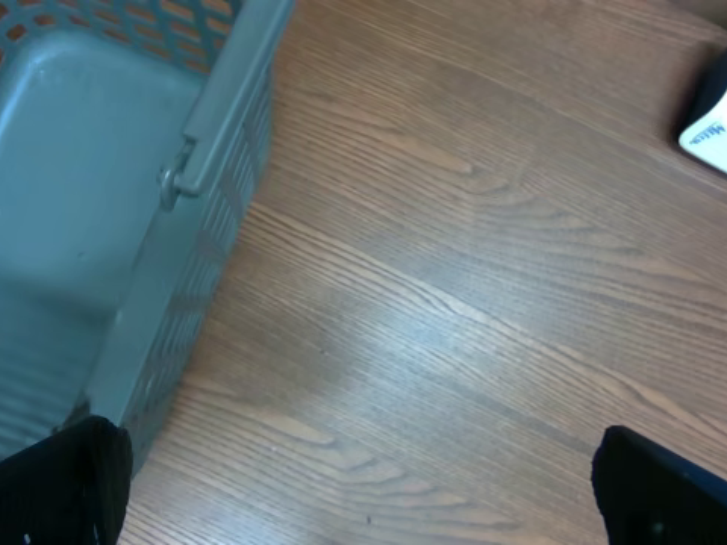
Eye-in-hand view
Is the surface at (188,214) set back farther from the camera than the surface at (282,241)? No
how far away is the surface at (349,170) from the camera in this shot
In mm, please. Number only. 462
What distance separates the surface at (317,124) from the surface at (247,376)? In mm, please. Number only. 241
